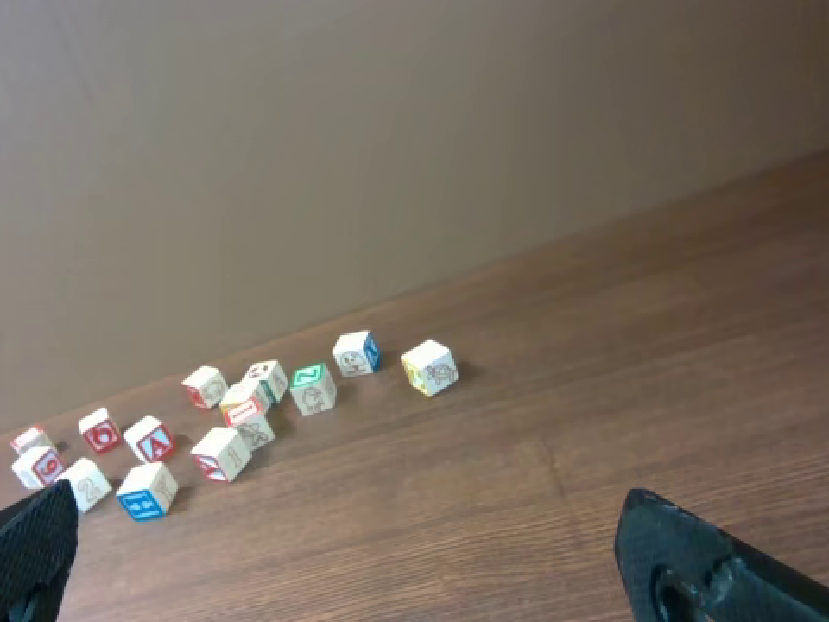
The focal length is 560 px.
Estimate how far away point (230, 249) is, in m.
0.618
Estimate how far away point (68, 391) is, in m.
0.693
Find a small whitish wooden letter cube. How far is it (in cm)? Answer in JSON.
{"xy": [427, 361], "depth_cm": 44.4}
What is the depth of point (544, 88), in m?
0.552
